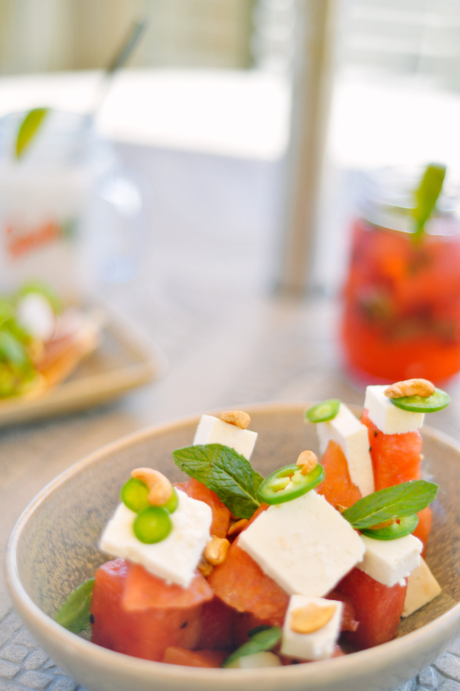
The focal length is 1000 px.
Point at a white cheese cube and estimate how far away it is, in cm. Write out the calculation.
Position in the image: (303, 544)
Edges: (242, 532), (361, 557)
Span in the image = sqrt((361 - 242)^2 + (557 - 532)^2) = 122 px
True span ≈ 4.0 cm
Depth = focal length * true span / span in the image = 1000 * 4.0 / 122 = 32.8 cm
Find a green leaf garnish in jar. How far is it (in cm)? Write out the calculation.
Position in the image: (428, 197)
Edges: (415, 240), (437, 163)
Span in the image = sqrt((437 - 415)^2 + (240 - 163)^2) = 80 px
True span ≈ 4.0 cm
Depth = focal length * true span / span in the image = 1000 * 4.0 / 80 = 50.0 cm
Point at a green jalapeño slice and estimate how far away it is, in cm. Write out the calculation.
Position in the image: (288, 484)
Edges: (259, 494), (323, 472)
Span in the image = sqrt((323 - 259)^2 + (494 - 472)^2) = 68 px
True span ≈ 2.3 cm
Depth = focal length * true span / span in the image = 1000 * 2.3 / 68 = 33.8 cm
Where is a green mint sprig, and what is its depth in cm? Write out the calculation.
Position in the image: (391, 503)
Edges: (343, 517), (438, 486)
Span in the image = sqrt((438 - 343)^2 + (517 - 486)^2) = 100 px
True span ≈ 3.4 cm
Depth = focal length * true span / span in the image = 1000 * 3.4 / 100 = 34.0 cm
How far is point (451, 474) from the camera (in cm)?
38.4
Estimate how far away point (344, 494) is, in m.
0.360
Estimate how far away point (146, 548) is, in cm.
31.3
